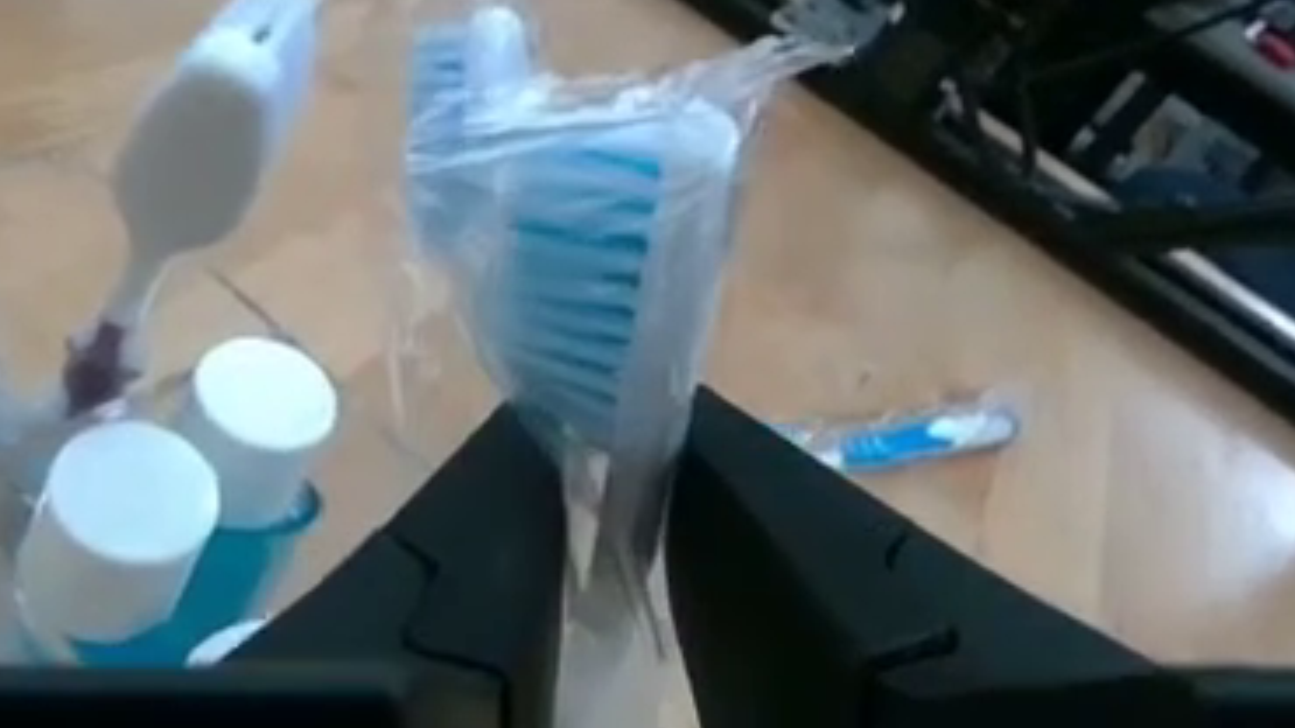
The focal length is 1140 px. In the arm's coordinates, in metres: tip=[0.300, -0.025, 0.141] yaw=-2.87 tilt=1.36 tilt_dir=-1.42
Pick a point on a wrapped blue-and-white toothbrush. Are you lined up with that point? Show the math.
Wrapped blue-and-white toothbrush: at (579, 253)
Where the gripper would land if lowered vertically: below the picture
Gap right in the picture ~ -0.015 m
Gap up in the picture ~ -0.007 m (measured in the arm's xy plane; from this camera angle, the point appears above the landing spot)
Picture right, in the arm's axes = (cos(yaw), sin(yaw)) = (cos(-2.87), sin(-2.87)) = (-0.963, -0.268)
Picture up, in the arm's axes = (-sin(yaw), cos(yaw)) = (0.268, -0.963)
Move = gap right * picture right + gap up * picture up = -0.015 * (-0.963, -0.268) + (-0.007) * (0.268, -0.963) = (0.013, 0.011) m
New position = tip + move = (0.300, -0.025) + (0.013, 0.011) = (0.313, -0.014) m
Length of the move = sqrt(0.013**2 + 0.011**2) = 0.017 m
Lined up (within 0.02 m)? 0.017 < 0.02, so yes
